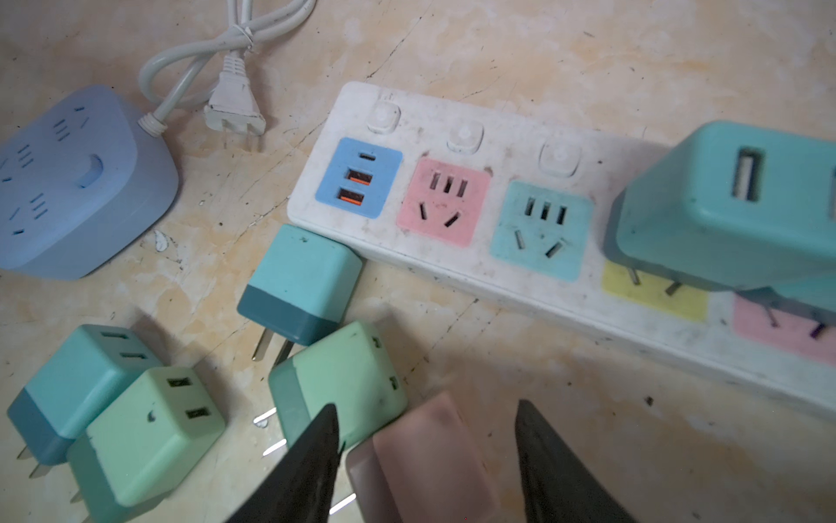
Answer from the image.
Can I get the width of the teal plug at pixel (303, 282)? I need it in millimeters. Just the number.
45
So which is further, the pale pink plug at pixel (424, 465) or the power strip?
power strip
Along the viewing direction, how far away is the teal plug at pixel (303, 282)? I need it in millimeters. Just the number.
132
